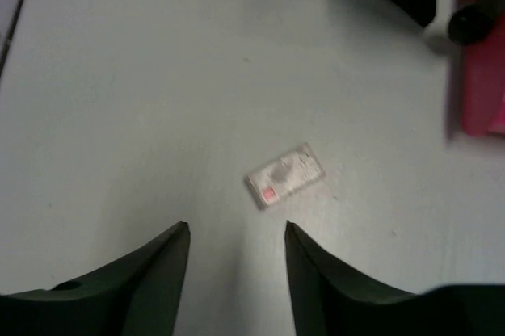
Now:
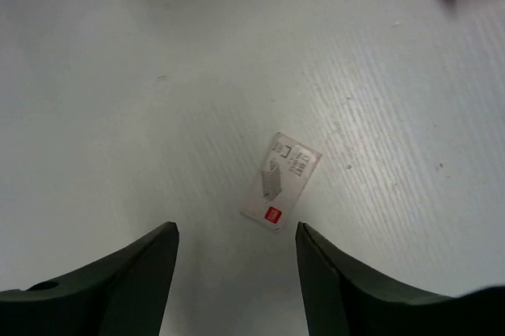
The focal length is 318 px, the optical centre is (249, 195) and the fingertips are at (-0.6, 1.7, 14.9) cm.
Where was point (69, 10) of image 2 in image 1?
out of view
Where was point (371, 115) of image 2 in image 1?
[367, 174]
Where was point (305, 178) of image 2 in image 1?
[307, 184]
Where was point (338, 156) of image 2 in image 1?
[333, 186]
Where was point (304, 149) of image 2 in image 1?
[316, 164]
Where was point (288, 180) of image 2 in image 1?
[294, 177]
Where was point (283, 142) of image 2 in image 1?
[305, 150]
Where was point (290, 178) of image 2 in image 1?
[296, 177]
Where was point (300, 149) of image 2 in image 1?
[314, 162]
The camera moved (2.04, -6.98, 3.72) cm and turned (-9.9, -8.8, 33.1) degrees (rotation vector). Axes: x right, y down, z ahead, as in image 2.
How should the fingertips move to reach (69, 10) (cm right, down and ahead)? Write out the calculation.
Match in image 1: out of view, so can't triangulate
Estimated depth ≈ 22.4 cm
Right of the camera ≈ -12.9 cm
Down from the camera ≈ -13.2 cm
Offset = (right, down, depth) − fingertips = (-12.9, -13.2, 22.4) − (-0.6, 1.7, 14.9) = (-12.3, -14.9, 7.5) cm
Between the fingers? no
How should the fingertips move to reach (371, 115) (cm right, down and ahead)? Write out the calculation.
Match in image 1: (367, 174)
Lens distortion: small
Corrected for the turn = (367, 174) rotated by (9.9, 8.8, -33.1) degrees = (379, 33)
Disparity in y = 33 − 115 = -82 px
Pixels from centre = 33 − 195 = -162 px
Depth = (focal length × move down − pixels from centre × move ahead) ÷ disparity = (318 × (-6.98) − (-162) × 3.72) ÷ (-82) = (-2219.64 − (-602.64)) ÷ (-82) = -1617 ÷ (-82) = 19.7 cm
Right of the camera = (x − centre x) × depth ÷ focal length = (371 − 249) × 19.7 ÷ 318 = 7.6 cm
Down from the camera = (y − centre y) × depth ÷ focal length = (115 − 195) × 19.7 ÷ 318 = -5.0 cm
Offset = (right, down, depth) − fingertips = (7.6, -5.0, 19.7) − (-0.6, 1.7, 14.9) = (8.2, -6.7, 4.8) cm
Between the fingers? no
